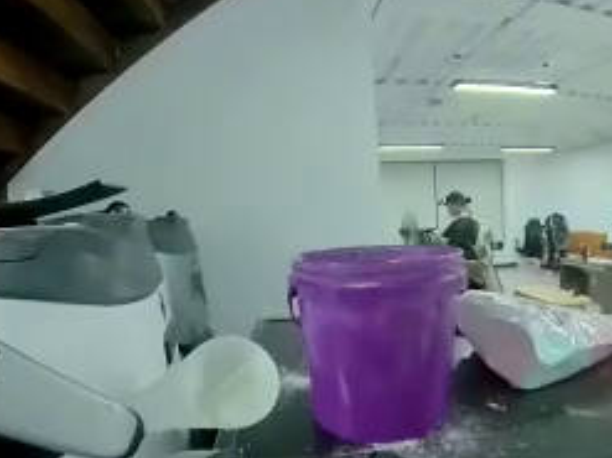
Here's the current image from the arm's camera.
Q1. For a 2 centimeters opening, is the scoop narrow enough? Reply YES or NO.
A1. NO

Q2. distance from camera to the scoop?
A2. ~17.4 centimeters

